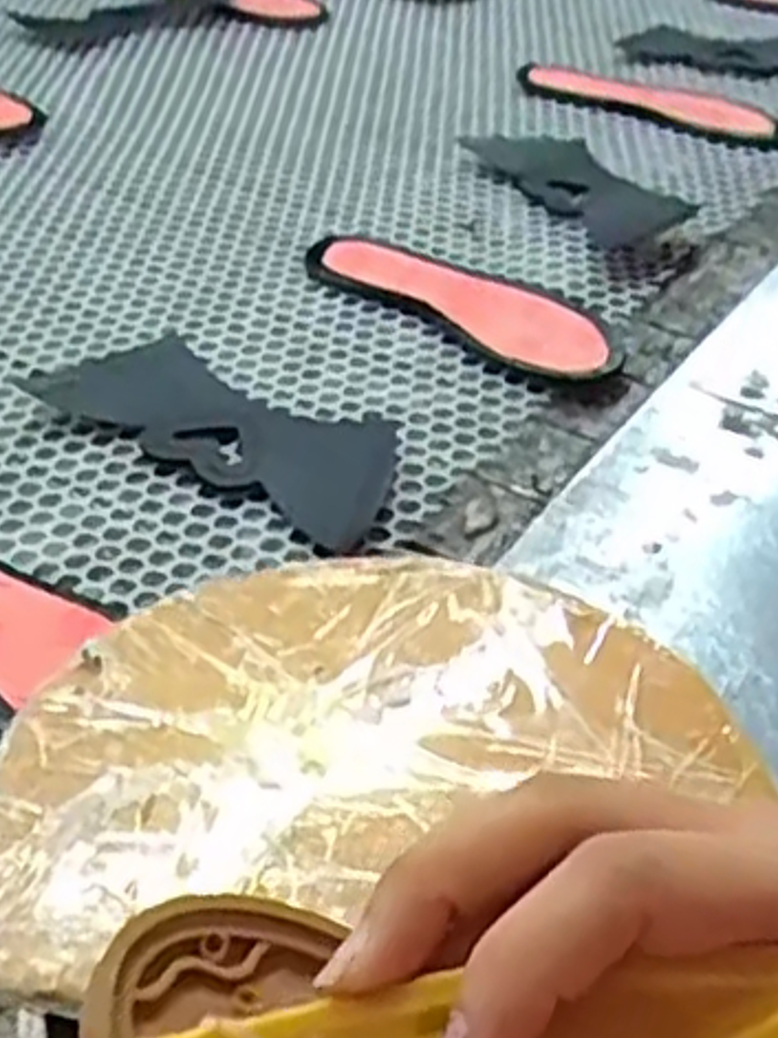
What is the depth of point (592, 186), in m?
0.91
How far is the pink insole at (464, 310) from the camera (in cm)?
78.7
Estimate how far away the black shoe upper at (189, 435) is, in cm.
69.0
